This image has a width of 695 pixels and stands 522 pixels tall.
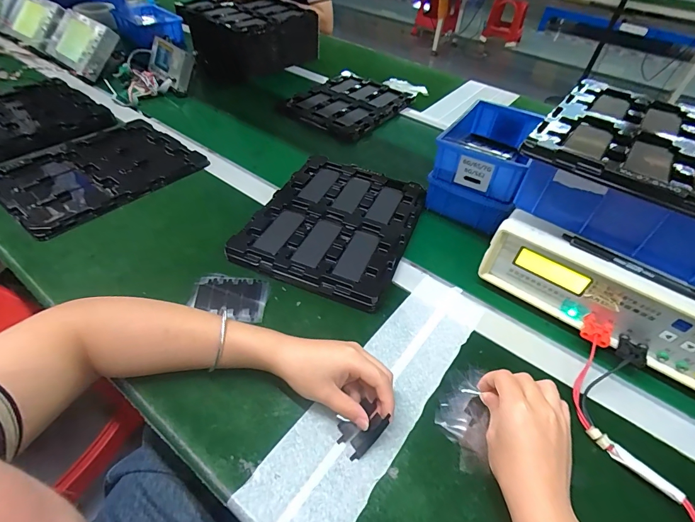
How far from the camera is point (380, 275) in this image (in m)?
0.469

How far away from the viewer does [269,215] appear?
0.539 meters

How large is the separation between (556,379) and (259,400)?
1.057 feet

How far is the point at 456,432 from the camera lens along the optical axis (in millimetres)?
353

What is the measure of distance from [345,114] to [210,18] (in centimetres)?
50.1

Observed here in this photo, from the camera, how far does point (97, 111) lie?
0.708 meters

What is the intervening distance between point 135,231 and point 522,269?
54.1 centimetres

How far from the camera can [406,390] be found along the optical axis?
380 mm

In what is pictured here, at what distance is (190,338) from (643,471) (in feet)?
1.444

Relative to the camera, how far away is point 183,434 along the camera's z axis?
0.334 metres

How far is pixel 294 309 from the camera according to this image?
0.445 meters

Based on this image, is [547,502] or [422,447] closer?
[547,502]

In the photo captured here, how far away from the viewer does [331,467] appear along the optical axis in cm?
32.4

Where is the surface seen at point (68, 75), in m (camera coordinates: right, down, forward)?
(-0.611, -0.406, 0.785)

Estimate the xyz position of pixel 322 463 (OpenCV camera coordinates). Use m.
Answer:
(-0.023, 0.184, 0.326)

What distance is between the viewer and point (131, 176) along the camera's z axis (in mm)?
604

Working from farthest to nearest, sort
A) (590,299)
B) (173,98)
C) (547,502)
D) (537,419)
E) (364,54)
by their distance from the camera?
(364,54) → (173,98) → (590,299) → (537,419) → (547,502)

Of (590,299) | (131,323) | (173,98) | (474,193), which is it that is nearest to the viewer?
(131,323)

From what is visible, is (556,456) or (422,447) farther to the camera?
(422,447)

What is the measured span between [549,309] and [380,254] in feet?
0.733

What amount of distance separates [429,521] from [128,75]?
3.236 feet

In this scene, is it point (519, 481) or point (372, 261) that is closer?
point (519, 481)

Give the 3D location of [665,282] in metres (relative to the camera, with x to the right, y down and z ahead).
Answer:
(0.326, 0.022, 0.367)
